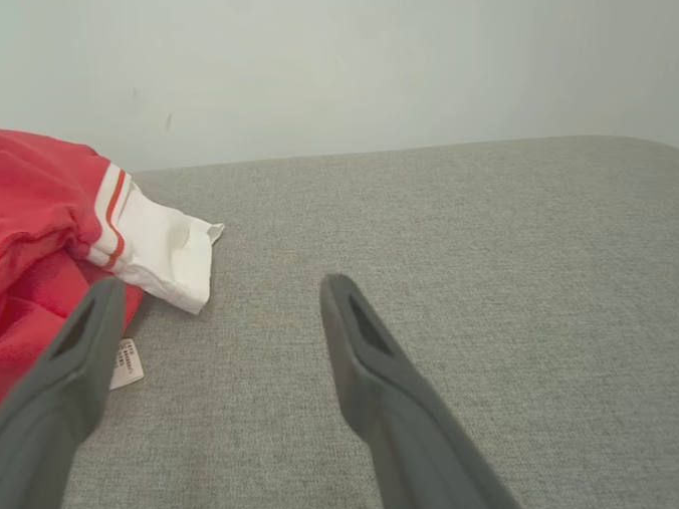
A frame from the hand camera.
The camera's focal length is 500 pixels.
Compute the norm of the vector from point x=571, y=99 to point x=300, y=36. Give it in mm. Digits only.
311
Judging from the image, how far is point x=177, y=298 from point x=31, y=302 (mm)? Digits only.
72
Point x=650, y=349 or point x=300, y=36: which one is nearer the camera?
point x=650, y=349
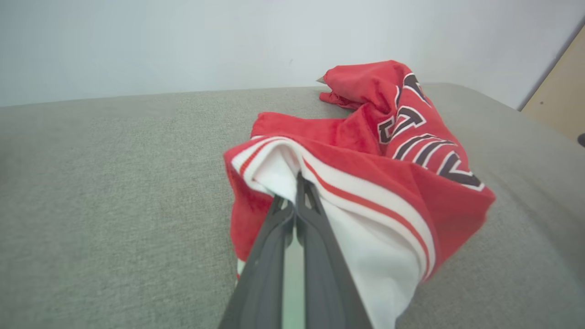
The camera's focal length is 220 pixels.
Compute the norm of the vector from point x=221, y=174 to point x=268, y=106. Give it in mm. Digits only.
152
Judging from the image, how far is point x=191, y=279 from point x=246, y=100 (mm)? Digits only.
254
Point x=198, y=259 or point x=246, y=100: which one is nearer the camera?
point x=198, y=259
